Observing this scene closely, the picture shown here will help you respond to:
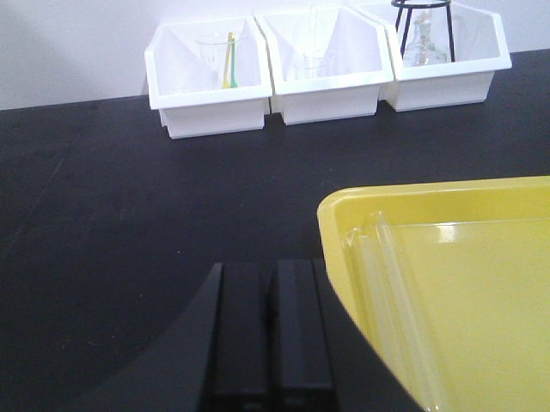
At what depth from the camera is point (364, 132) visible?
0.553 m

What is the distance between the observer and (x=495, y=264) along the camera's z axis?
1.097ft

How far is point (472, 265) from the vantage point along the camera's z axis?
1.100 ft

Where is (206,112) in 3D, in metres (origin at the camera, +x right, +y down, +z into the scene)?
(-0.079, -0.099, 0.554)

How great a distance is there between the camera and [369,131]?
55.5 centimetres

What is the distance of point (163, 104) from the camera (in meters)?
0.528

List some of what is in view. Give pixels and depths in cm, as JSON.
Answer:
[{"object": "yellow tray", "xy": [481, 293], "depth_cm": 31.2}]

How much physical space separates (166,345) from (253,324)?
0.061ft

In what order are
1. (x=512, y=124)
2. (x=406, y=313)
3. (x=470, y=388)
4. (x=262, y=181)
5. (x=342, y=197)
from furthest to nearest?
(x=512, y=124) > (x=262, y=181) > (x=342, y=197) > (x=406, y=313) > (x=470, y=388)

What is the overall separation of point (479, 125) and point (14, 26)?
700 mm

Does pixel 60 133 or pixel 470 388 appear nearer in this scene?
pixel 470 388

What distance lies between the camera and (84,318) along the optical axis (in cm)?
31.8

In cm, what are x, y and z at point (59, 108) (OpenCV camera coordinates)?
(-35.0, -13.5, 71.8)

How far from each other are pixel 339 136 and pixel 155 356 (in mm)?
500

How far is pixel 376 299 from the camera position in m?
0.313

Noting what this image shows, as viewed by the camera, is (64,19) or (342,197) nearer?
(342,197)

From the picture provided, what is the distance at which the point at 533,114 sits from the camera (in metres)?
0.561

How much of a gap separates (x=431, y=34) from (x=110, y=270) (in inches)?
21.91
